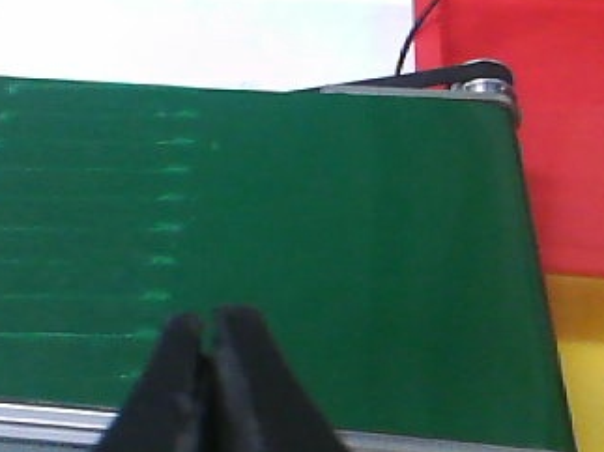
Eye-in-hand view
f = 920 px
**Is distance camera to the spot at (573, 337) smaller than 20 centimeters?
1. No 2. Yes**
1. No

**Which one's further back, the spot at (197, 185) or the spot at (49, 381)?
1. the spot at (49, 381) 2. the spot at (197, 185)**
2. the spot at (197, 185)

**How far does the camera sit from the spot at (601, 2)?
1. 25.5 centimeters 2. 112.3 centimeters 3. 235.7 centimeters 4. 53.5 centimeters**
4. 53.5 centimeters

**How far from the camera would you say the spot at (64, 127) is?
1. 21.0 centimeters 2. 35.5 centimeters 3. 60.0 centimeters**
2. 35.5 centimeters

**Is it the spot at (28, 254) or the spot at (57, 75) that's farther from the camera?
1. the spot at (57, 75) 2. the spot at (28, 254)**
1. the spot at (57, 75)

